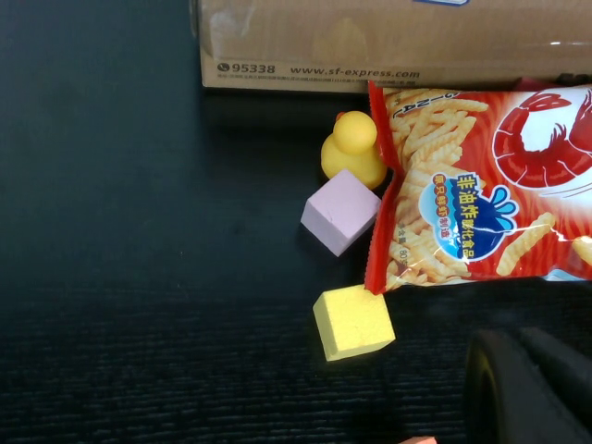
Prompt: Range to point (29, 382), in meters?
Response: 0.32

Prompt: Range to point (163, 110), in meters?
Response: 0.40

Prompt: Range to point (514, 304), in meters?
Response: 0.37

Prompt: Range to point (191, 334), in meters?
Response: 0.34

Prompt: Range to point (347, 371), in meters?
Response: 0.34

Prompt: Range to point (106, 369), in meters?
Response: 0.32

